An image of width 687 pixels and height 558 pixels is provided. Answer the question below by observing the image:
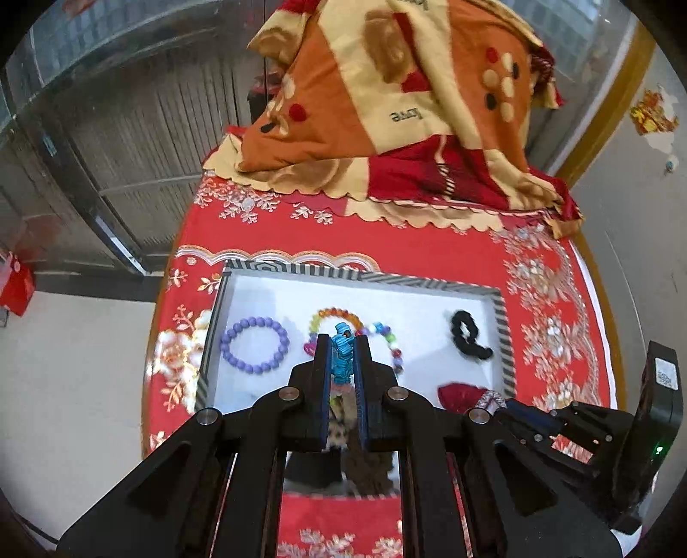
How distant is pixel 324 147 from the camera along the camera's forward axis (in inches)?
14.43

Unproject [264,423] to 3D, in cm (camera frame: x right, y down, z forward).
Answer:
(-2.1, 4.0, 6.4)

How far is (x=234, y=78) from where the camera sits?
16.77 inches

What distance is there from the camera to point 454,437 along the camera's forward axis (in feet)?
0.200

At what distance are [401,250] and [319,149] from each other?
19.7cm

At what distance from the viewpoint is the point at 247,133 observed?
1.230 ft

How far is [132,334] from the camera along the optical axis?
0.979m

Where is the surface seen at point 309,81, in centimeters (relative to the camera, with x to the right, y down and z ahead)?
(-4.6, -30.1, 31.7)

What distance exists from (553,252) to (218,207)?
0.600m

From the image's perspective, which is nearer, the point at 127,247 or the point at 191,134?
the point at 191,134

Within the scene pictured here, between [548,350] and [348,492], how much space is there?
0.341 m

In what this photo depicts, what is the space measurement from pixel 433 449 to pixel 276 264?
24.9 cm

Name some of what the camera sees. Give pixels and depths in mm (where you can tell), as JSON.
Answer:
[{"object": "purple bead bracelet", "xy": [256, 344]}, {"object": "colourful plastic bead bracelet", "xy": [334, 313]}, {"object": "white tray", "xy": [296, 268], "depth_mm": 283}, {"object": "table", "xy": [169, 297], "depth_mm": 265}]

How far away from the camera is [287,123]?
361 mm

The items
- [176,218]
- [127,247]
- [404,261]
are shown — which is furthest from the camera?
[127,247]

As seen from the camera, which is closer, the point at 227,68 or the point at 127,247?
the point at 227,68

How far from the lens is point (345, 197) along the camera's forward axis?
374mm

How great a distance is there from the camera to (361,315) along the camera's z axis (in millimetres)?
295
